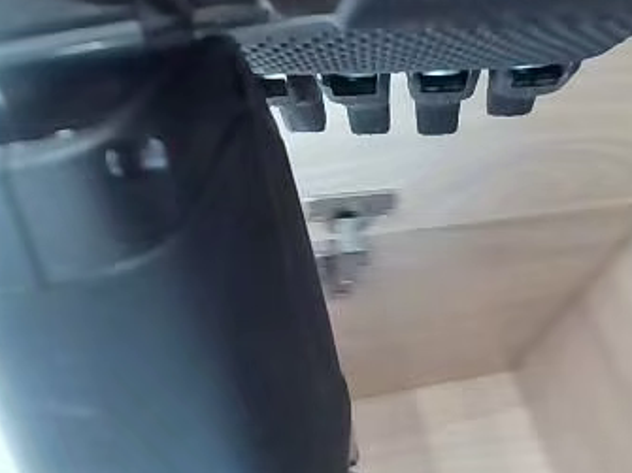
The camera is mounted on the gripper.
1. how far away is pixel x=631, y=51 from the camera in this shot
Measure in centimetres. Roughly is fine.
Looks like 30 cm.
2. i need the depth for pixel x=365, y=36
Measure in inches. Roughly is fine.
Close to 3 in.
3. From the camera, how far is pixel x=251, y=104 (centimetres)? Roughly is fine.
Around 7 cm.
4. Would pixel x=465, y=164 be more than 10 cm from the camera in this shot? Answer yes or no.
yes
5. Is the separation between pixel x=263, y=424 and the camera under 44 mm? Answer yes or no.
no
